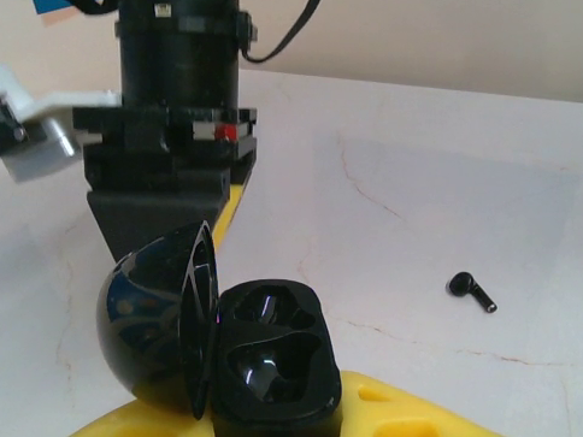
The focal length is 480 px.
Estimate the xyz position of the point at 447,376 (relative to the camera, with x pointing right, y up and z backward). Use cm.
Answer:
(8.6, -8.7, -26.2)

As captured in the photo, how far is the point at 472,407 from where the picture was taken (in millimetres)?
245

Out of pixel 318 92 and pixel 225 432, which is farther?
pixel 318 92

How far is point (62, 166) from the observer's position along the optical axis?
246 mm

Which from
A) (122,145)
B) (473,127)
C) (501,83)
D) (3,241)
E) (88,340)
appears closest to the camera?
(122,145)

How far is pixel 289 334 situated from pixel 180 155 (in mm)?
139

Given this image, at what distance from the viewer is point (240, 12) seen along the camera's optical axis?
22.4 cm

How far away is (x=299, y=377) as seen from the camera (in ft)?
0.277

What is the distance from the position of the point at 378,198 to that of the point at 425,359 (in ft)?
0.587

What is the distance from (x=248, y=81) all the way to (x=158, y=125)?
558 millimetres

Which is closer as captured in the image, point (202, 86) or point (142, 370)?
point (142, 370)

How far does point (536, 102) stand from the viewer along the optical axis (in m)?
0.580

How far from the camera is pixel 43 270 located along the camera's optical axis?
35.9 centimetres

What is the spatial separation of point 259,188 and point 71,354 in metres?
0.222

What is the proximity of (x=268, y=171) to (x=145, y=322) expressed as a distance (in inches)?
16.24

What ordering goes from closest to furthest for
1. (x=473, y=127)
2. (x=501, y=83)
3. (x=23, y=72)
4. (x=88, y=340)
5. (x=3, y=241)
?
(x=88, y=340), (x=3, y=241), (x=473, y=127), (x=23, y=72), (x=501, y=83)

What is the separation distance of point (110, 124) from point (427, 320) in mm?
216

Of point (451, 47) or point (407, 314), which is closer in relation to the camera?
point (407, 314)

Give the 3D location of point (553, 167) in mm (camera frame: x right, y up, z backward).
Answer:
(243, 47, -447)

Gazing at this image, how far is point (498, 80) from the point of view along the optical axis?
0.656 metres

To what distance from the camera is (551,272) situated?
328 millimetres

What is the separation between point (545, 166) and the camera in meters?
0.448

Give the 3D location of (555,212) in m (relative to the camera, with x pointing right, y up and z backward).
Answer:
(0.212, 0.005, -0.386)
